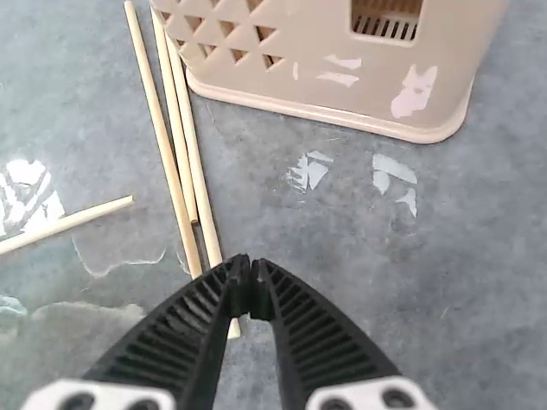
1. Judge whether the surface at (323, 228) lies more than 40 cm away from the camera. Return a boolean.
false
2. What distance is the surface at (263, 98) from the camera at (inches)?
I'd say 7.9 in.
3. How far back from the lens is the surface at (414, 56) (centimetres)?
Roughly 14.0 cm.
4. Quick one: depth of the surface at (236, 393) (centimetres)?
15.7 cm, roughly.
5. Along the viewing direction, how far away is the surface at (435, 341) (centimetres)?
I'd estimate 15.1 cm.
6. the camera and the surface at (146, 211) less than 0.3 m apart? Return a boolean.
true
